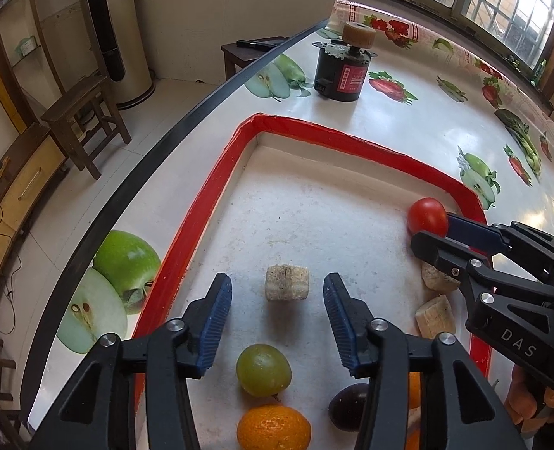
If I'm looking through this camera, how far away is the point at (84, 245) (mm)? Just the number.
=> 131
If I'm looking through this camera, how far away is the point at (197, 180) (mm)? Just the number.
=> 155
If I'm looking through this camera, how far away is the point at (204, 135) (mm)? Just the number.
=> 166
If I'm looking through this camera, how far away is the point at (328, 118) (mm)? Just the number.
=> 220
